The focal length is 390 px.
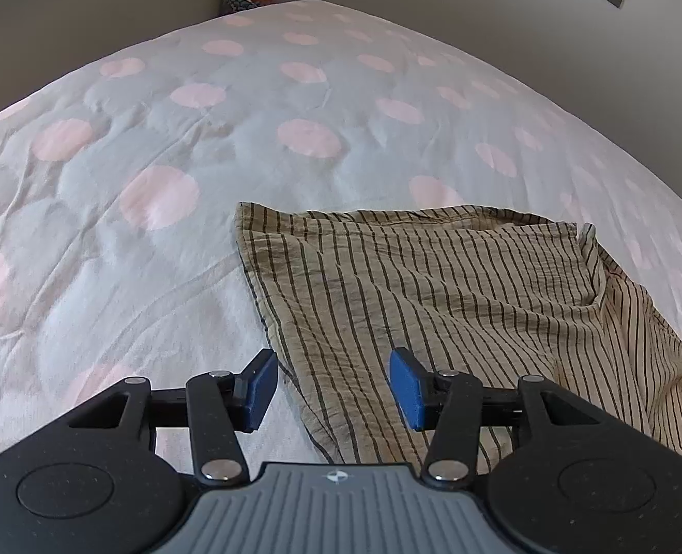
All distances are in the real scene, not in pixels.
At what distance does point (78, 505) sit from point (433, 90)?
66.0 centimetres

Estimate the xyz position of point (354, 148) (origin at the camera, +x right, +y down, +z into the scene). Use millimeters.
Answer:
(14, -133, 385)

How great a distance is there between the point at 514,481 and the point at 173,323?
20.5 cm

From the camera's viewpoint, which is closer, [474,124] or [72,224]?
[72,224]

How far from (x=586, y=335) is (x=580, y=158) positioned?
1.764 feet

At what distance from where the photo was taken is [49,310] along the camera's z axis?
0.188 meters

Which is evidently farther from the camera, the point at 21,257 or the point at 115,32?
the point at 115,32

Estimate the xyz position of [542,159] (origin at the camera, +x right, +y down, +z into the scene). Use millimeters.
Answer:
(333, -192, 554)

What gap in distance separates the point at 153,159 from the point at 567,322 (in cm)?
38.3

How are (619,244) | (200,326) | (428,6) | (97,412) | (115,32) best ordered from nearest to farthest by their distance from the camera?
1. (97,412)
2. (200,326)
3. (619,244)
4. (115,32)
5. (428,6)

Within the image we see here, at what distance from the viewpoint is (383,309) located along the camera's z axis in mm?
258

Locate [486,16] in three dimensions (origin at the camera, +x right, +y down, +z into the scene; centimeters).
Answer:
(64.8, -114.6, 132.7)

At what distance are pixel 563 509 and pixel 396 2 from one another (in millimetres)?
1885

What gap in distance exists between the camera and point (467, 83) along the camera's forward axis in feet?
2.227

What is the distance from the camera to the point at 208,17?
4.454ft

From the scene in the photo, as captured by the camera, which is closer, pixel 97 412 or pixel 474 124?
pixel 97 412

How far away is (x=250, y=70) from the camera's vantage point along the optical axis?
1.464 feet

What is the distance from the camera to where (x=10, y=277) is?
18.7cm

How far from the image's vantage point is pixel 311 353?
8.61 inches

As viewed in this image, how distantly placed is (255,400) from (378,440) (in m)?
0.120

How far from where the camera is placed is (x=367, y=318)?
0.825 feet

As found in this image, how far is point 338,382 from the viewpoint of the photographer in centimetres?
21.3

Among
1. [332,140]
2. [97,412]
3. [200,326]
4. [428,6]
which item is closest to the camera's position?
[97,412]
